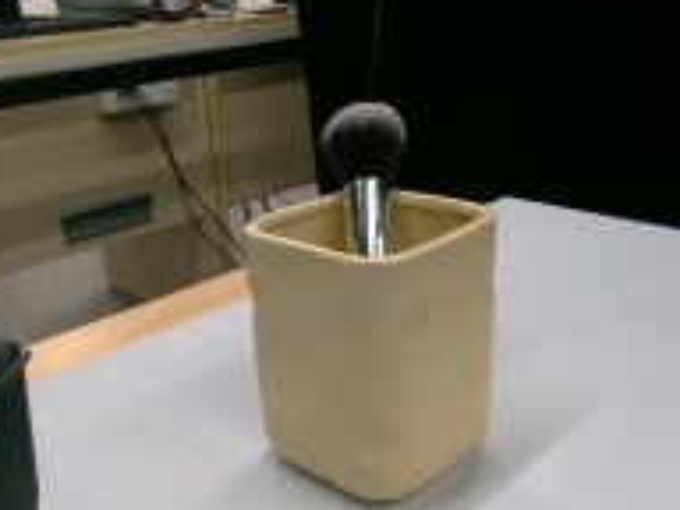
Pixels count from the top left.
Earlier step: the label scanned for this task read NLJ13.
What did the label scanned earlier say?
The scanned label read NLJ13.

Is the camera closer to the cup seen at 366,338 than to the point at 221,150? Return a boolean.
true

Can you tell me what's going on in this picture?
A cream-colored square container with a soft brush in it stands on a pale grey tabletop, with a desk and some dark cables in the background.

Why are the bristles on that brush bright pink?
They aren't pink; the bristles are dark grey.

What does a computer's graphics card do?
It processes and produces the images shown on the screen.

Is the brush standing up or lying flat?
It is standing upright, with its bristles pointing up.

